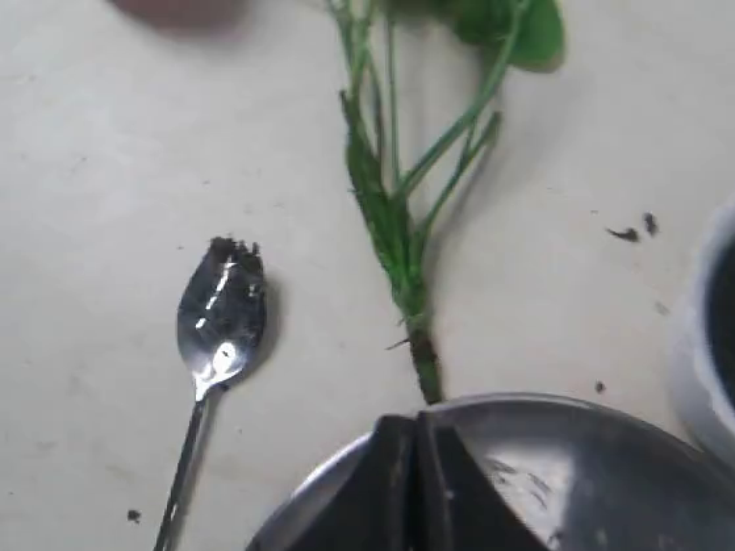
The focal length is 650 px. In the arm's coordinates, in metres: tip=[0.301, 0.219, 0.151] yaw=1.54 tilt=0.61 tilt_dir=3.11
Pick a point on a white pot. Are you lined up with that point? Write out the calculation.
White pot: at (717, 382)
Going straight down, the gripper lands at: (408, 456)
Gap right in the picture ≈ 0.101 m
Gap up in the picture ≈ 0.026 m
Picture right, in the arm's axes = (cos(yaw), sin(yaw)) = (cos(1.54), sin(1.54)) = (0.031, 1.000)
Picture up, in the arm's axes = (-sin(yaw), cos(yaw)) = (-1.000, 0.031)
Move = gap right × picture right + gap up × picture up = 0.101 × (0.031, 1.000) + 0.026 × (-1.000, 0.031) = (-0.023, 0.102) m
New position = tip + move = (0.301, 0.219) + (-0.023, 0.102) = (0.278, 0.321) m
Length of the move = √((-0.023)² + 0.102²) = 0.105 m
Lined up (within 0.02 m)? 0.105 ≥ 0.02, so no
